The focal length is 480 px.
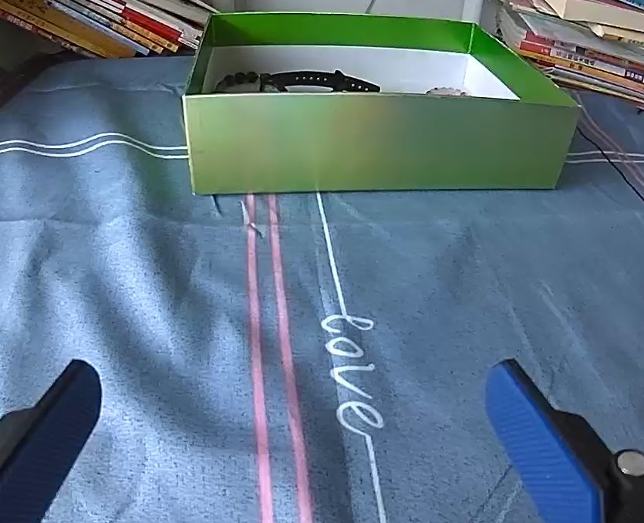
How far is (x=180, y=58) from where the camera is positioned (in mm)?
481

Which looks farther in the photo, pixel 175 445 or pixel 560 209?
pixel 560 209

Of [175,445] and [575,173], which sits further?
[575,173]

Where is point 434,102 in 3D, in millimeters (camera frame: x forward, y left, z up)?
(278, -71, 97)

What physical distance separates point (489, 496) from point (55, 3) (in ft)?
1.97

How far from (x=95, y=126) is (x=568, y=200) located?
39.4cm

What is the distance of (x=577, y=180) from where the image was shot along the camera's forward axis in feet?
1.18

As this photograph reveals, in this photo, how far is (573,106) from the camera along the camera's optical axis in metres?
0.29

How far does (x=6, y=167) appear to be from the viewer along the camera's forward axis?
1.056 feet

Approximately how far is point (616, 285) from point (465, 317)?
120 mm

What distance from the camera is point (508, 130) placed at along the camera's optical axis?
0.30 meters

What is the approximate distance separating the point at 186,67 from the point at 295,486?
0.44 metres

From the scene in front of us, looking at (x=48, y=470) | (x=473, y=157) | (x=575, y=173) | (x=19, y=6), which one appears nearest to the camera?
(x=48, y=470)

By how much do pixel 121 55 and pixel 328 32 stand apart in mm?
251

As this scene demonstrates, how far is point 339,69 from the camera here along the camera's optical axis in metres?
0.44

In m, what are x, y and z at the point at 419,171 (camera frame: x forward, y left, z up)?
(0.315, -0.067, 0.060)

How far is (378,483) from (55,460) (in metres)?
0.13

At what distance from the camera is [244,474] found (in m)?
0.18

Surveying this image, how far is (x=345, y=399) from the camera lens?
205 mm

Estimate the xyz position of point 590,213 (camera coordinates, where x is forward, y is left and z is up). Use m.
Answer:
(0.324, -0.208, 0.034)

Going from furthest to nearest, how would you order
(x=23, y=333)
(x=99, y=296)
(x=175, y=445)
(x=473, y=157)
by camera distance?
(x=473, y=157)
(x=99, y=296)
(x=23, y=333)
(x=175, y=445)

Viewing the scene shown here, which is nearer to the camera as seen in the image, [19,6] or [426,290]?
[426,290]

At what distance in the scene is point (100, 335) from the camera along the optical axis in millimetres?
218
